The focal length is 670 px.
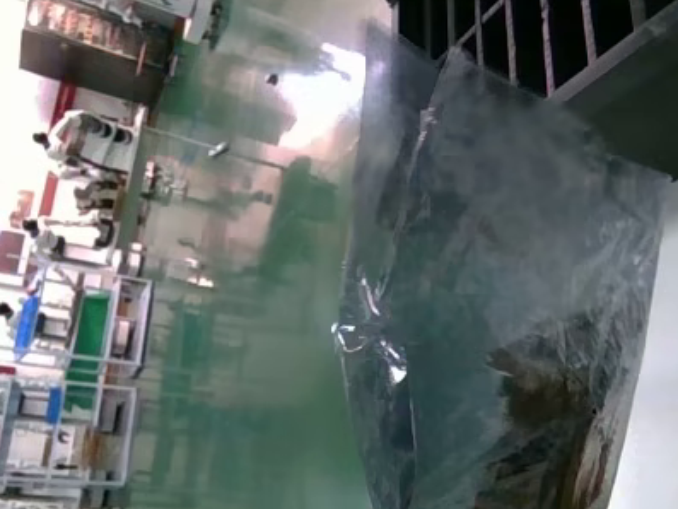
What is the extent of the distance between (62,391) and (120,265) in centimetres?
143.6

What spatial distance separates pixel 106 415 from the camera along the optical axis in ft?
20.664

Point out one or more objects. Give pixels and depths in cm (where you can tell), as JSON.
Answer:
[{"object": "tray", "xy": [639, 2], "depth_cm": 43.1}, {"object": "dark card", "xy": [554, 397]}]

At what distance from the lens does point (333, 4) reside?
143.80 inches

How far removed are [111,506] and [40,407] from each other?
1.130 metres

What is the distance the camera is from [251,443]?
11.574 ft

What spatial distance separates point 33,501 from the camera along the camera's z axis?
5.928 metres

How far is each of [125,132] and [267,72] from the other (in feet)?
3.392

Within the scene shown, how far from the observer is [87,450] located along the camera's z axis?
6.283 metres

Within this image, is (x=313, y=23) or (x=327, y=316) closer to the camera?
(x=327, y=316)

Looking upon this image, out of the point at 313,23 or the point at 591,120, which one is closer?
the point at 591,120

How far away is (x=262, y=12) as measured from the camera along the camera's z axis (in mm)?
5099

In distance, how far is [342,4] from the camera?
11.600 feet

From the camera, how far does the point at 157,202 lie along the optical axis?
755.9 cm

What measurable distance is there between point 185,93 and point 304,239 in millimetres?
4391

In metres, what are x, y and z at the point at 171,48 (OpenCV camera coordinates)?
(-1.761, -2.165, 7.234)

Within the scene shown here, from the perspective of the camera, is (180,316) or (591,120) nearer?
(591,120)

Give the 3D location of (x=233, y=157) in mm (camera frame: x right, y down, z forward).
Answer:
(-791, -719, 5112)
